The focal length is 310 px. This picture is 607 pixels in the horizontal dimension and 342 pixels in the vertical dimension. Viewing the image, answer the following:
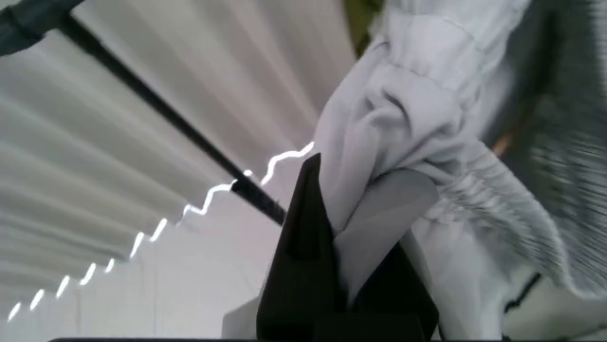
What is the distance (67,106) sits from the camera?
41.40 inches

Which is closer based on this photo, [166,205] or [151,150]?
[151,150]

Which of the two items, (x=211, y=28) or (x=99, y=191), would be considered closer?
(x=211, y=28)

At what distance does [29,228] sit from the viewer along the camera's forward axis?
136.1 centimetres

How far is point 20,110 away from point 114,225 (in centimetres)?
71.9

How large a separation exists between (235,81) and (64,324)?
1.64 metres

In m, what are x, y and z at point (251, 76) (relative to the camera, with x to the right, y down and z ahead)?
(-0.192, -0.369, 1.191)

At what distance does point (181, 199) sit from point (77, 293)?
87.9cm

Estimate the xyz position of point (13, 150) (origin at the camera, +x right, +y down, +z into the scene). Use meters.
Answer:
(-1.027, -0.077, 1.090)

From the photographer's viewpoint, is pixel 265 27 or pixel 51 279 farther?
pixel 51 279

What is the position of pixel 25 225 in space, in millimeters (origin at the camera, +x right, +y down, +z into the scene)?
(-1218, 236, 1345)

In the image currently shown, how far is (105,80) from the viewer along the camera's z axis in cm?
101.9

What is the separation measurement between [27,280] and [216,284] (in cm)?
113.5

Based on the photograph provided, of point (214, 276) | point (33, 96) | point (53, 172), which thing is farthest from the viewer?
point (214, 276)

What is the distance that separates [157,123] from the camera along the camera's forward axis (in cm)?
121.2

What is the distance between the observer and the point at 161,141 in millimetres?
1292

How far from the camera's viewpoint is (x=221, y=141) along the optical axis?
137.6 centimetres

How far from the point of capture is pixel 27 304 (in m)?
1.86

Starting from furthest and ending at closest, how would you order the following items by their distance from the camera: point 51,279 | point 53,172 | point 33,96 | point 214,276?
point 51,279
point 214,276
point 53,172
point 33,96

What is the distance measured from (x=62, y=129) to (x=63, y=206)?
1.424 feet

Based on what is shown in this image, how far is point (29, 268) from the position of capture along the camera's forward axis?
159.1cm

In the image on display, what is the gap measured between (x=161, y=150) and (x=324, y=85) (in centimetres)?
75.3

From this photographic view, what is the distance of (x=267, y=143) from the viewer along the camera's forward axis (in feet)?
4.96
